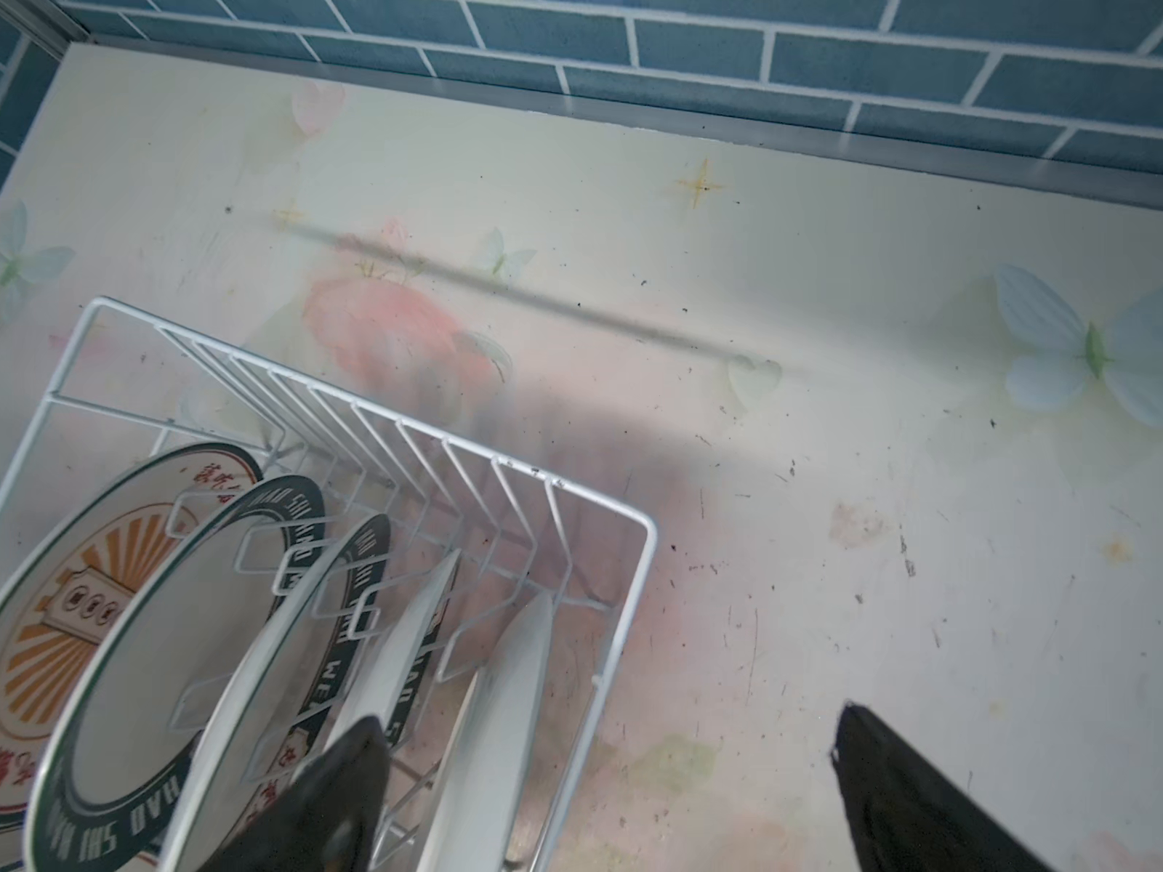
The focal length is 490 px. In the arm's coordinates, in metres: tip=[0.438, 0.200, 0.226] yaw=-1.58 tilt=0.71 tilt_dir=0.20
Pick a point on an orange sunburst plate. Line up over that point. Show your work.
Orange sunburst plate: pixel (62, 604)
Going straight down, the gripper lands at: (664, 627)
Gap right in the picture ~ -0.258 m
Gap up in the picture ~ 0.020 m
Picture right, in the arm's axes = (cos(yaw), sin(yaw)) = (cos(-1.58), sin(-1.58)) = (-0.009, -1.000)
Picture up, in the arm's axes = (-sin(yaw), cos(yaw)) = (1.000, -0.009)
Move = gap right * picture right + gap up * picture up = -0.258 * (-0.009, -1.000) + 0.020 * (1.000, -0.009) = (0.022, 0.258) m
Target = tip + move = (0.438, 0.200) + (0.022, 0.258) = (0.460, 0.458) m
Distance to move = sqrt(0.022**2 + 0.258**2) = 0.259 m
Lined up to begin with (within 0.02 m)? 0.259 >= 0.02, so no
